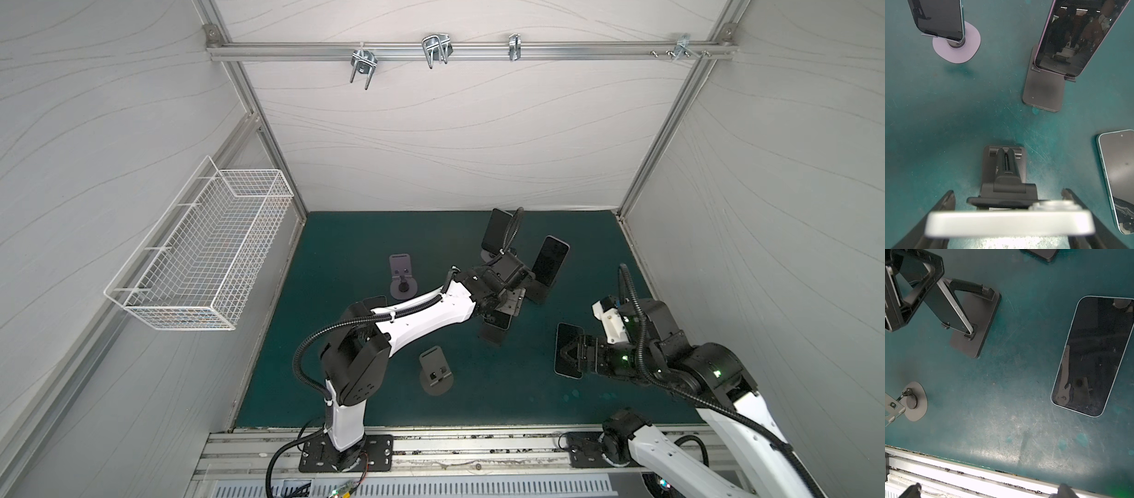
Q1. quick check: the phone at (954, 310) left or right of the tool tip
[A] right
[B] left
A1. [B] left

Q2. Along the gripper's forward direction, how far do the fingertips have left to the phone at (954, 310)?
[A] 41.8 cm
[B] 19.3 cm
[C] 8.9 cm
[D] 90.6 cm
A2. [B] 19.3 cm

